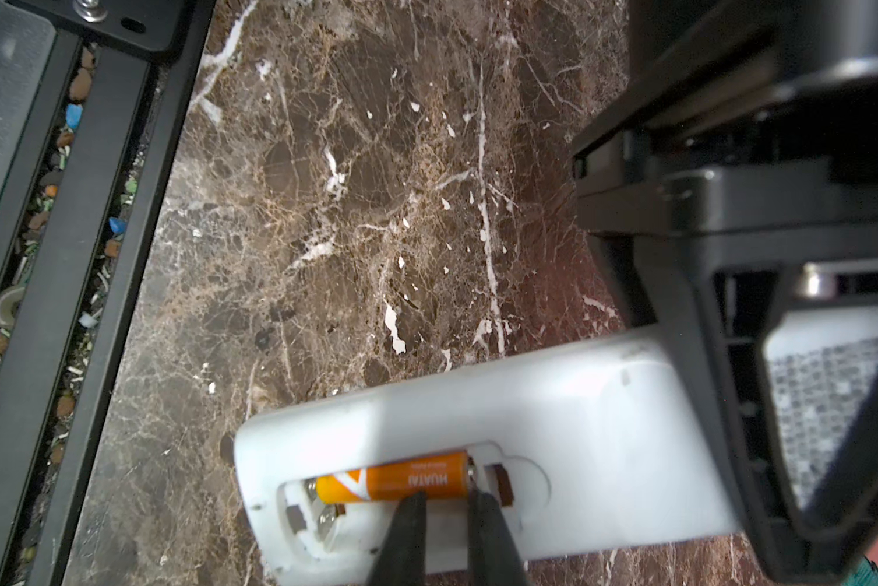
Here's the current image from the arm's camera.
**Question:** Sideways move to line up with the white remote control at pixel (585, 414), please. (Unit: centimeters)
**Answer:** right: 3.4 centimeters

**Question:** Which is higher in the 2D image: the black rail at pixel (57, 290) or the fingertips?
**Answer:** the black rail at pixel (57, 290)

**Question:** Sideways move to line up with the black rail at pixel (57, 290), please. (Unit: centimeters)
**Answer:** left: 18.2 centimeters

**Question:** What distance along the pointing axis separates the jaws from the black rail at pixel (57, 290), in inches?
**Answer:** 4.2 inches

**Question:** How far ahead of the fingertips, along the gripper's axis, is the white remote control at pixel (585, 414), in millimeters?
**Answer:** 6 millimeters

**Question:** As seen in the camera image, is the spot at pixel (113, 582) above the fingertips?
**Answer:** no

